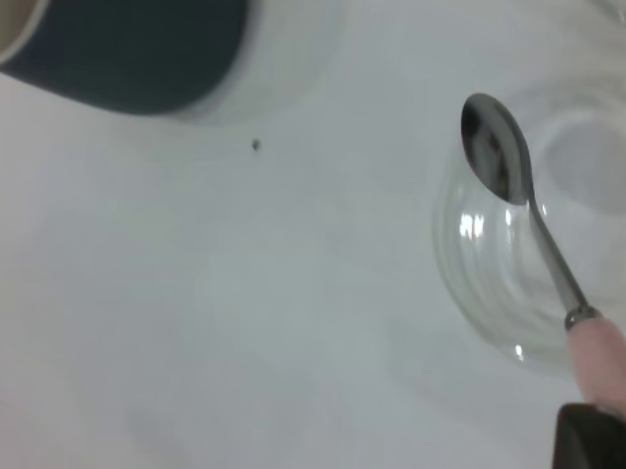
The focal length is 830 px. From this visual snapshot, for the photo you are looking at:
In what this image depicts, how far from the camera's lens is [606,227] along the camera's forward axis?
244 mm

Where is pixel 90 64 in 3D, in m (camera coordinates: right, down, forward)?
(-0.083, -0.064, 0.314)

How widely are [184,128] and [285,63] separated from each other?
0.067 meters

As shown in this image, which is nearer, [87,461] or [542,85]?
[542,85]

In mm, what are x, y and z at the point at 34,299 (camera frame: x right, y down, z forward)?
(-153, 36, 461)

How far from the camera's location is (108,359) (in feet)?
1.343

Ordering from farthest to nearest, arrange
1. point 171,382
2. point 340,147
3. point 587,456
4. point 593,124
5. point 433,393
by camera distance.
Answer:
point 171,382 > point 340,147 > point 433,393 > point 593,124 > point 587,456

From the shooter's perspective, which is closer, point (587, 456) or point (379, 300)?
point (587, 456)

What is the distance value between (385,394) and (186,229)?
0.430ft

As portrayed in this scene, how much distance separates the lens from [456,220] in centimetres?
27.9

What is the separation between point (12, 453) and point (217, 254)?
0.200 metres

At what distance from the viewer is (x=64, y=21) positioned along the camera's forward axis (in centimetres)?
29.4

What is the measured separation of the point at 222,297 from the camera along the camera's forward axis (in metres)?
0.356

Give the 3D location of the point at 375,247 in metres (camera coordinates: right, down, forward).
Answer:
(0.023, 0.005, 0.301)

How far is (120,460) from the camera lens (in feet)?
1.304

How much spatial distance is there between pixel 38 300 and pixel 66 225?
4.7 cm

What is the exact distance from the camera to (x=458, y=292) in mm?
275

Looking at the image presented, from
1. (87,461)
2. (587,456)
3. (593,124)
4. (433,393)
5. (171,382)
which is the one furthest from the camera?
(87,461)

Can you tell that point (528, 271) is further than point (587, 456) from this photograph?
Yes

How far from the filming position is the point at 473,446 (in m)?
0.267

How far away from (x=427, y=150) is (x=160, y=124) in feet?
0.510

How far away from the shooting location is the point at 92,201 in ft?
1.408

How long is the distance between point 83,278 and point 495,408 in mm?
244
